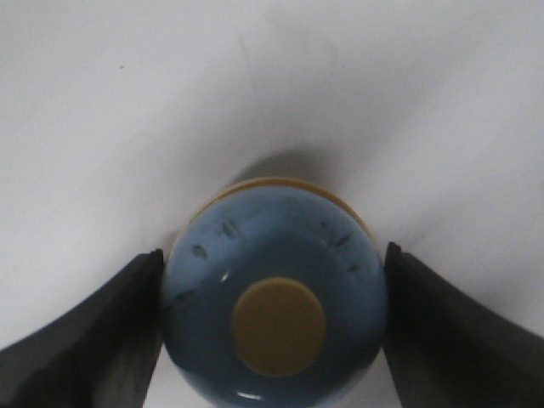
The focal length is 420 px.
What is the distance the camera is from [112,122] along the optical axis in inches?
6.05

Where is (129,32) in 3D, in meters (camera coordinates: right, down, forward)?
(-0.053, -0.057, 0.157)

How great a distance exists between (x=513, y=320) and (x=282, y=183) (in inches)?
4.19

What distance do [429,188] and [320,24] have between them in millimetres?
76

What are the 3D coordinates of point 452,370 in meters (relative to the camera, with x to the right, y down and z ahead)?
(0.035, 0.036, 0.081)

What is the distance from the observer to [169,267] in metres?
0.099

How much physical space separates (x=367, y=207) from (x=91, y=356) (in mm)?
109

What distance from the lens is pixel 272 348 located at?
0.289ft

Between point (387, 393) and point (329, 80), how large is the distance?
4.65 inches

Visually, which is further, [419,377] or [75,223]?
[75,223]

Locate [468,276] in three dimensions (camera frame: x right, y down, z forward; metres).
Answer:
(0.074, 0.035, 0.159)

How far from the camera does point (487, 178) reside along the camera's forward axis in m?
0.162

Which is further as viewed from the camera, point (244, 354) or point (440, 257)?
point (440, 257)

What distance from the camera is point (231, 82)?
15.8 cm

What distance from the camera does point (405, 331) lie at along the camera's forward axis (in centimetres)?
10.0

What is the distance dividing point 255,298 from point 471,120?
4.78 inches

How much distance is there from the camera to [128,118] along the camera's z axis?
0.506 ft

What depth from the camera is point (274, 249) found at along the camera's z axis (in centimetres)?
9.0

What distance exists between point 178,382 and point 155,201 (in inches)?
2.54

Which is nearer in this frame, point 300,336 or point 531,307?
point 300,336

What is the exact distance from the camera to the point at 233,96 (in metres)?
0.157
